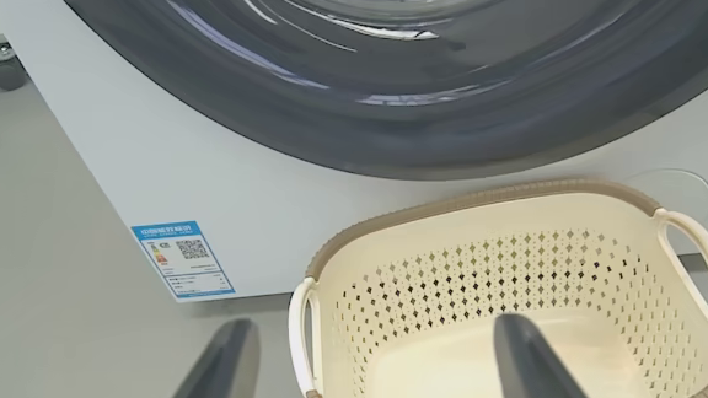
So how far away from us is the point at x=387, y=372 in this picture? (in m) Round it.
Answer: 0.51 meters, roughly.
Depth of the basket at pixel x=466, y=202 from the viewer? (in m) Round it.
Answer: Roughly 0.48 meters from the viewpoint.
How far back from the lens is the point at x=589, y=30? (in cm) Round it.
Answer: Estimated at 36 centimeters.
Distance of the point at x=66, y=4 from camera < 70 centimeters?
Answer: yes
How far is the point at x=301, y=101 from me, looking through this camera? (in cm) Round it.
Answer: It's 41 centimeters away.
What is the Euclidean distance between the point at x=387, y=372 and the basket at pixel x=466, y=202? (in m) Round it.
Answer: They're about 0.16 meters apart.
